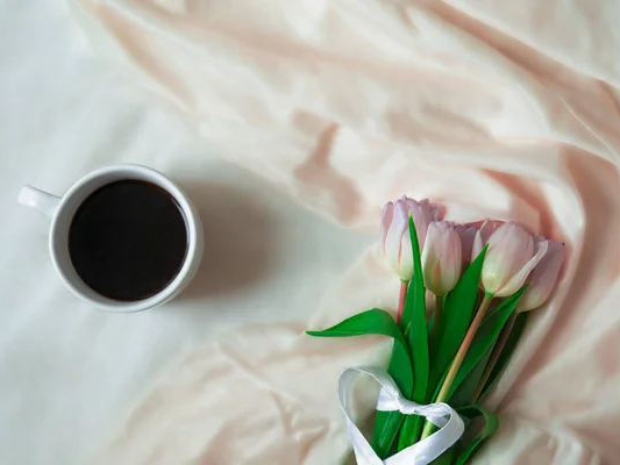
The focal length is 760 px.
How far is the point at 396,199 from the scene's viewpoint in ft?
2.22

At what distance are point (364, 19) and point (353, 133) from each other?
0.32ft

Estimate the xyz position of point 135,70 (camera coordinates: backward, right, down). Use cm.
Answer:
(-69, -16, -15)

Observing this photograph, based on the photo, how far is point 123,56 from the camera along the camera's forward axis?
682mm

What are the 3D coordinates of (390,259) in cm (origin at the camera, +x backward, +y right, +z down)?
(-61, 6, 2)

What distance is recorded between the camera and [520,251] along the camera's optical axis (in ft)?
1.88

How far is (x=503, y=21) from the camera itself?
23.5 inches

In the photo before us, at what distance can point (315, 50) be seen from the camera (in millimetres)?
660

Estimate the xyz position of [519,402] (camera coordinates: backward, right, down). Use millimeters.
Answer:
(-632, 173, 141)

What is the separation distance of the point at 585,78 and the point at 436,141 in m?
0.13

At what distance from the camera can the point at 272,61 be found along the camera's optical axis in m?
0.66

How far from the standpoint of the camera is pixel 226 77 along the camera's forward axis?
668mm

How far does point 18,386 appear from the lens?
27.4 inches

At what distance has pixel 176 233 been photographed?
0.66 meters

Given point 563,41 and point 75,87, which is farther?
point 75,87

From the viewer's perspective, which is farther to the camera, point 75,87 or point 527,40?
point 75,87

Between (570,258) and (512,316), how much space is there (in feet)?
0.22

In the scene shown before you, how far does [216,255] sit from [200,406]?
14 centimetres

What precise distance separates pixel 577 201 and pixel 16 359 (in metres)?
0.51

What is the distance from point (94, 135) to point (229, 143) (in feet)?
0.42
